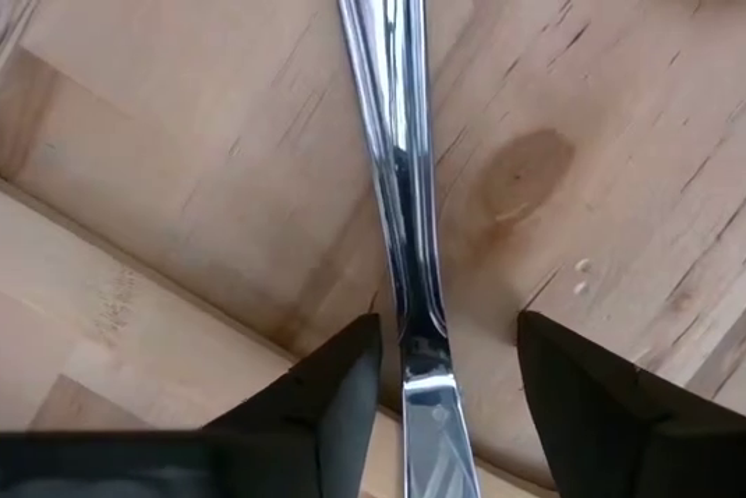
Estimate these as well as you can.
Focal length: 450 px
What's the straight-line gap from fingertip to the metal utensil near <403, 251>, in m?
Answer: 0.026 m
